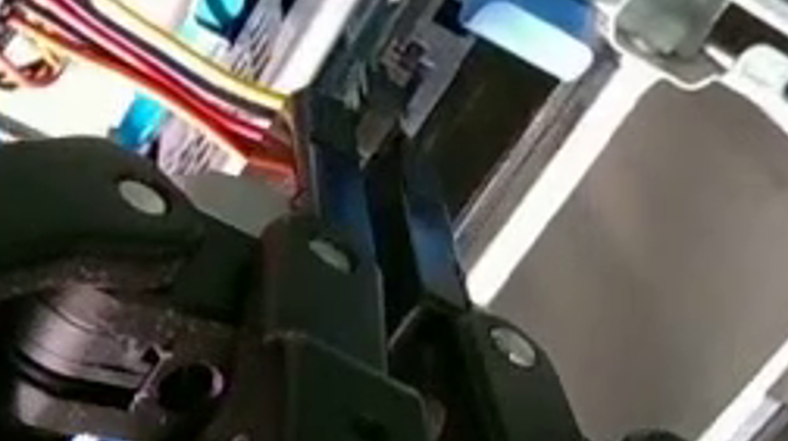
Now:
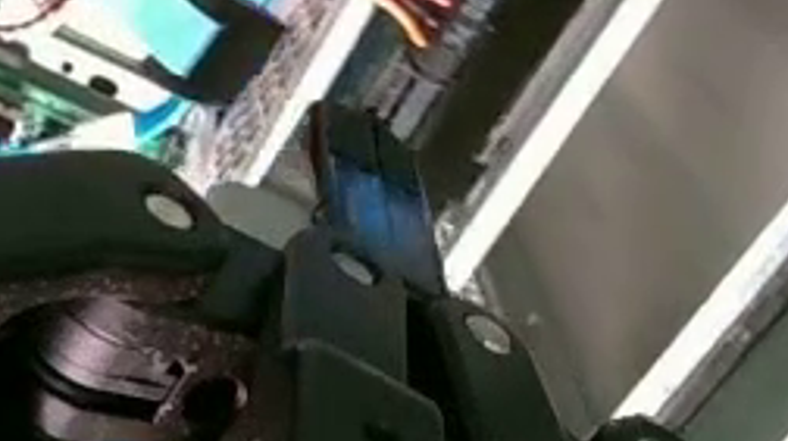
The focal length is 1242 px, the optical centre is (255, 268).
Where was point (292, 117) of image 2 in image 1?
hidden
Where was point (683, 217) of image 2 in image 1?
[644, 348]
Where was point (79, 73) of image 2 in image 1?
out of view
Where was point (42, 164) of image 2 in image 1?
on the gripper
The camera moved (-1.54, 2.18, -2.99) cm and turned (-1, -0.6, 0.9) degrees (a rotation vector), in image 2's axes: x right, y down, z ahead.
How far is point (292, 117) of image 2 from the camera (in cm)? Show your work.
Match in image 1: hidden, so can't triangulate
Depth by eye ≈ 21.9 cm
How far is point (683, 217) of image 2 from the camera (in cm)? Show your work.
Match in image 1: (644, 348)
Lens distortion: small
With the camera's turn undone = (644, 348) rotated by (1, 0.6, -0.9) degrees = (659, 320)
Shift in y = 320 - 217 = 103 px
Pixels from centre = 320 - 268 = 52 px
Depth = (focal length * move down - pixels from centre * move ahead) / shift = (1242 * 2.18 - 52 * (-2.99)) / 103 = (2707.56 - (-155.48)) / 103 = 2863.04 / 103 = 27.8 cm
